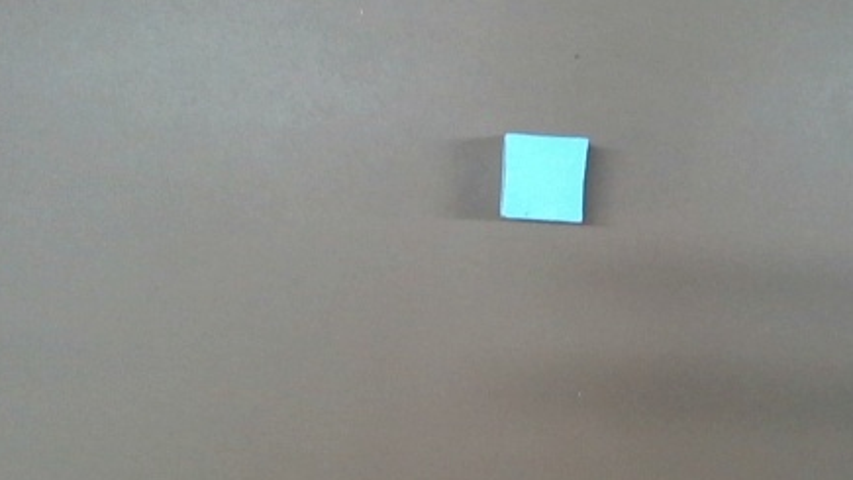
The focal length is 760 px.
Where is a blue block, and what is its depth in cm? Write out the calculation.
Position in the image: (544, 167)
Opposite edges: (541, 221), (546, 137)
Apparent size = sqrt((546 - 541)^2 + (221 - 137)^2) = 84 px
True size ≈ 6.0 cm
Distance = focal length * true size / apparent size = 760 * 6.0 / 84 = 54.3 cm
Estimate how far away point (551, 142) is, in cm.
54.4
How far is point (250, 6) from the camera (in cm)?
57.1
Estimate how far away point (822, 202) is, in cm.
61.6
